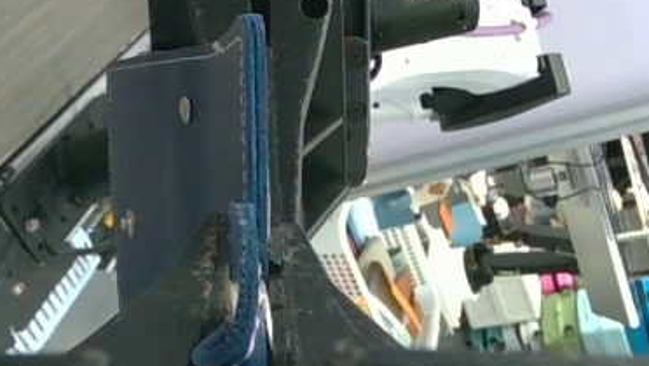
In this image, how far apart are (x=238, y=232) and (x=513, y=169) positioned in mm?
1038

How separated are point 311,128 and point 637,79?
723mm

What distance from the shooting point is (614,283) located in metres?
1.153

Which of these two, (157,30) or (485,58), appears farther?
(485,58)

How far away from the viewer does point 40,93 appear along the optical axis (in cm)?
67.4

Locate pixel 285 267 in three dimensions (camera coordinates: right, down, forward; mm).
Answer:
(-6, 12, 109)

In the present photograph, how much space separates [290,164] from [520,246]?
4.725ft

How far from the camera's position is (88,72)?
74.7cm

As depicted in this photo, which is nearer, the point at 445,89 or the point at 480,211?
the point at 445,89

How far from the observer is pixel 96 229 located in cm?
69.7

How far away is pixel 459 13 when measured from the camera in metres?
0.318

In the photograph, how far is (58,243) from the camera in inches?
25.31

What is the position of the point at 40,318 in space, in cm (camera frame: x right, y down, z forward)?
(-23.6, 11.2, 61.4)

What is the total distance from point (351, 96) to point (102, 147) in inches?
18.03

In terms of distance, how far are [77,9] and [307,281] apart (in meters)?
0.722

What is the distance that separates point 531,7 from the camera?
52.8 cm

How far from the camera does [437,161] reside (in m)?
0.945

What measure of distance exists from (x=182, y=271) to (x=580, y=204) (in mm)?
1143

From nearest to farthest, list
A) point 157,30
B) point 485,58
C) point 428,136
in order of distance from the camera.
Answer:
1. point 157,30
2. point 485,58
3. point 428,136

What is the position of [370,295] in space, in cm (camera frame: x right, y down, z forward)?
(6.1, 15.4, 106.5)

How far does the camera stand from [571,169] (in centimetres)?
116.1

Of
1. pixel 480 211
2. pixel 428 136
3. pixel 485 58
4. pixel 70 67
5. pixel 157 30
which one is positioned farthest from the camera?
pixel 480 211

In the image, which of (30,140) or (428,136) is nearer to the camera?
(30,140)
